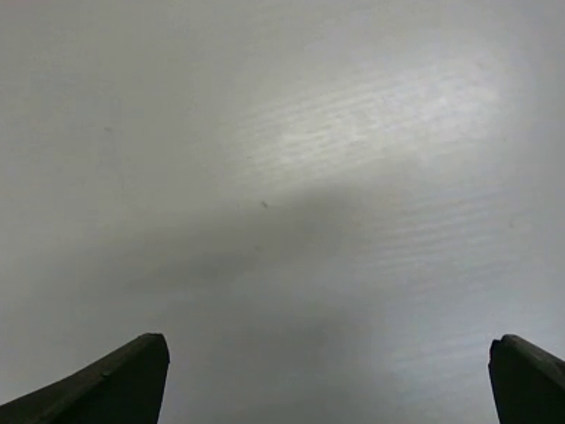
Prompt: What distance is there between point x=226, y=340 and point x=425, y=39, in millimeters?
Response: about 163 mm

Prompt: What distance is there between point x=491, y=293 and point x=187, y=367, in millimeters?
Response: about 147 mm

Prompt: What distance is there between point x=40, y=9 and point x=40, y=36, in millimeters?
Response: about 11 mm

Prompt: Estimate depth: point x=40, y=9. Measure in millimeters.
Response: about 260 mm

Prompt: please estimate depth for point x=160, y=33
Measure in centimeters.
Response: about 26 cm

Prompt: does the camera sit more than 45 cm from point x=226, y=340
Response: no

